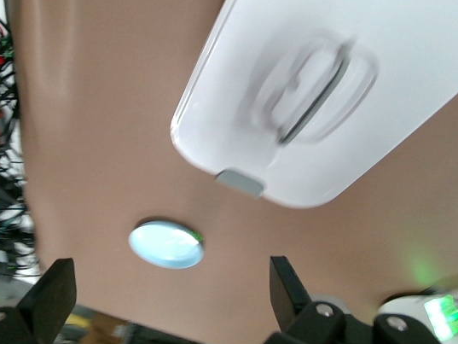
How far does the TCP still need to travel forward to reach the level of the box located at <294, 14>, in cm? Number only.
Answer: 15
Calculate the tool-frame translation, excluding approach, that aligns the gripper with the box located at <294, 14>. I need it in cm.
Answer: right 10, up 16
